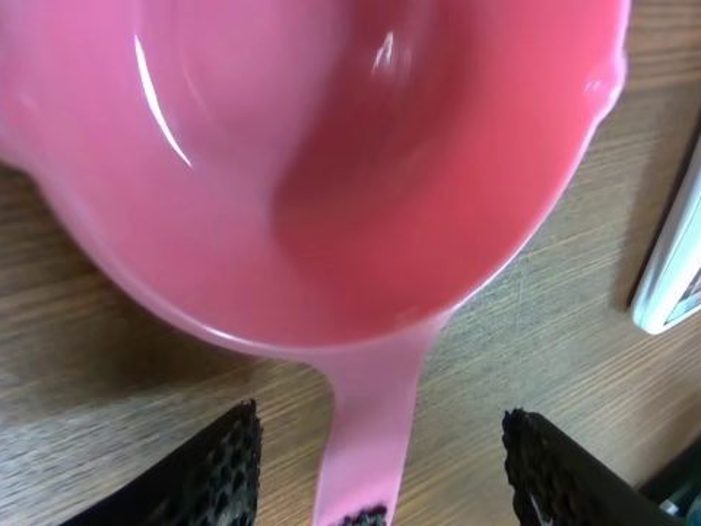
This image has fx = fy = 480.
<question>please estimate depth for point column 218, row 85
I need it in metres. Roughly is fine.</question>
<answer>0.07</answer>
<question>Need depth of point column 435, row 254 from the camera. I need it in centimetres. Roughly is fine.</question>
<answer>8</answer>
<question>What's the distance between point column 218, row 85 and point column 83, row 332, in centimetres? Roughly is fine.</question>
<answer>5</answer>
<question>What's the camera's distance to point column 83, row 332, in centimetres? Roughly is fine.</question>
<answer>8</answer>
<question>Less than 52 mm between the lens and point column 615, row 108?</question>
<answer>no</answer>
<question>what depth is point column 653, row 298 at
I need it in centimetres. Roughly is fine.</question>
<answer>18</answer>
